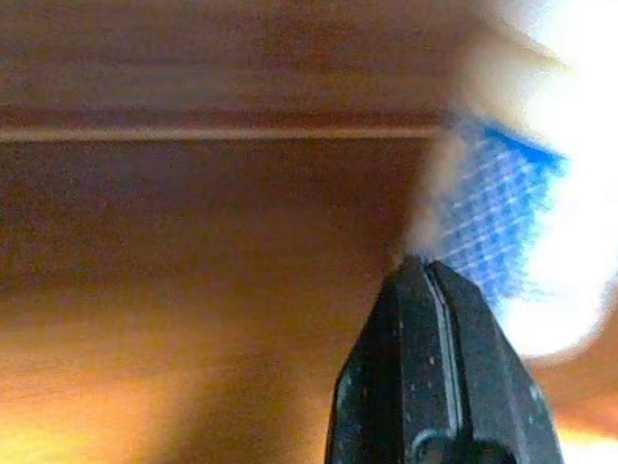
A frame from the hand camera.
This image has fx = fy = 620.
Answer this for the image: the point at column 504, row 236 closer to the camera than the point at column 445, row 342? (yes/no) No.
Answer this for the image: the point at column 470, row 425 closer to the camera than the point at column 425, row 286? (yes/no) Yes.
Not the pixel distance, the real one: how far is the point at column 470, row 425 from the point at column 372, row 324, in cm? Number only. 2.0
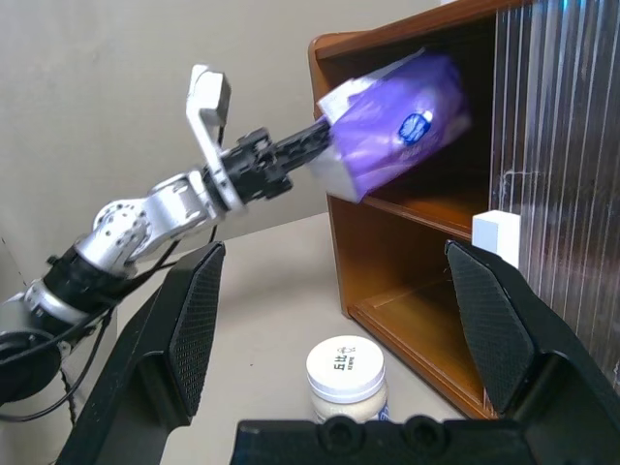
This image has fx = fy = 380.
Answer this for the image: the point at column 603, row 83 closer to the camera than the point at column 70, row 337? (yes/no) Yes.
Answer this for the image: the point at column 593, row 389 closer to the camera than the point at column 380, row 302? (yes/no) Yes.
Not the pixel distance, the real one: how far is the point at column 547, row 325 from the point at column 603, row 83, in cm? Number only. 14.7
